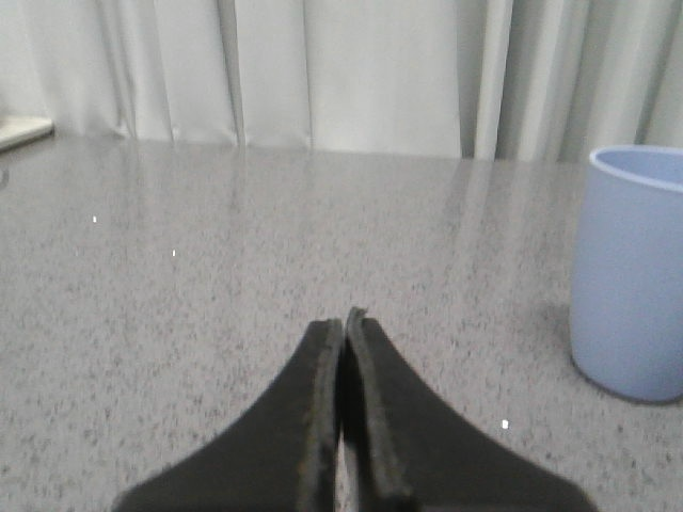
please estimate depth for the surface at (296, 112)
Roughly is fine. 65 cm
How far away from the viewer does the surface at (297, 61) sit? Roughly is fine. 62 cm
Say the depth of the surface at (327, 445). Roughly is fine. 7 cm
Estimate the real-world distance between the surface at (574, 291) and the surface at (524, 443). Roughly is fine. 8 cm
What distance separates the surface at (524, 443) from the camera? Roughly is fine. 22 cm
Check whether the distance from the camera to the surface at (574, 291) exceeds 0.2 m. yes
